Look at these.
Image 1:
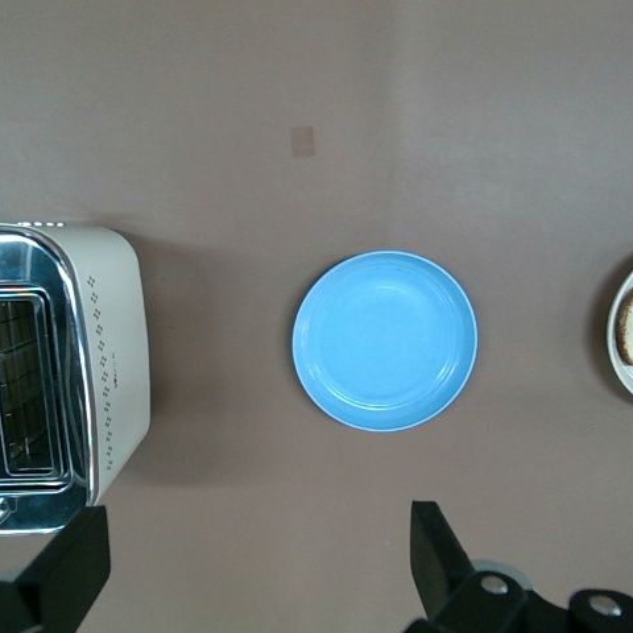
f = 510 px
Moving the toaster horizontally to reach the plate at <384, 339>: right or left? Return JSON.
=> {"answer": "right"}
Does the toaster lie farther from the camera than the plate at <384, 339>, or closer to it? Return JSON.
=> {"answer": "closer"}
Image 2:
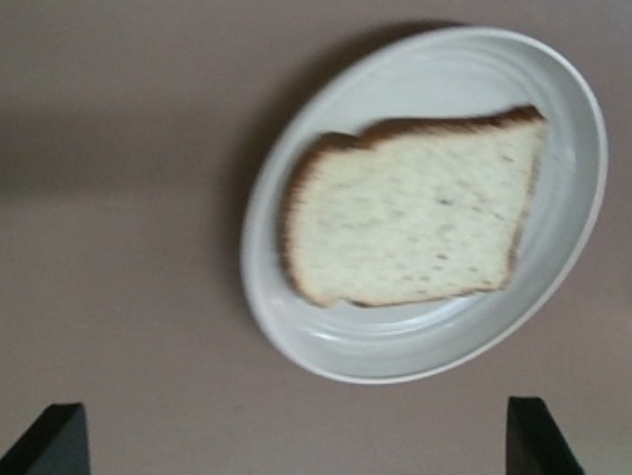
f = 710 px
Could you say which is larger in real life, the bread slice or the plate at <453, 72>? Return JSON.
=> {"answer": "plate"}
